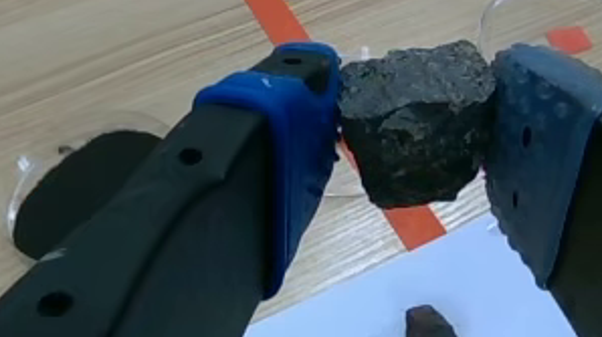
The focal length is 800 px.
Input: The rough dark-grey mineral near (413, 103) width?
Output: The rough dark-grey mineral near (413, 103): about 2.5 centimeters.
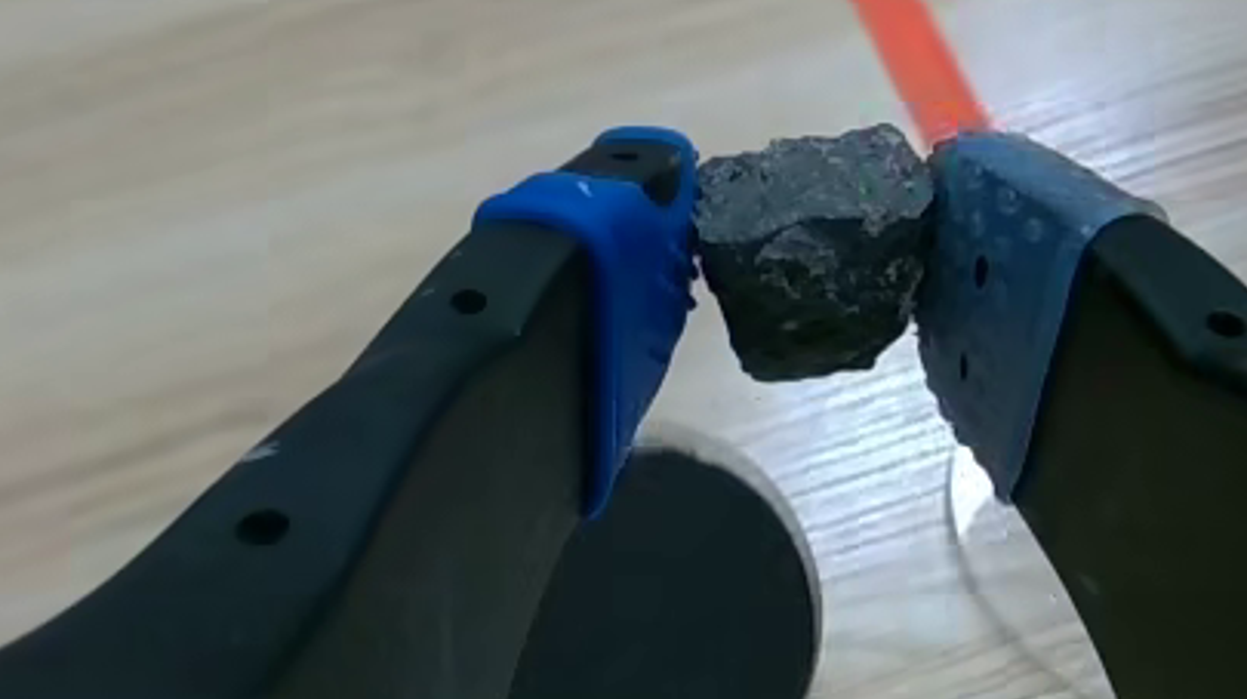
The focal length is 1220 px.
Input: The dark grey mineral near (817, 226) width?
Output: The dark grey mineral near (817, 226): about 2.4 centimeters.
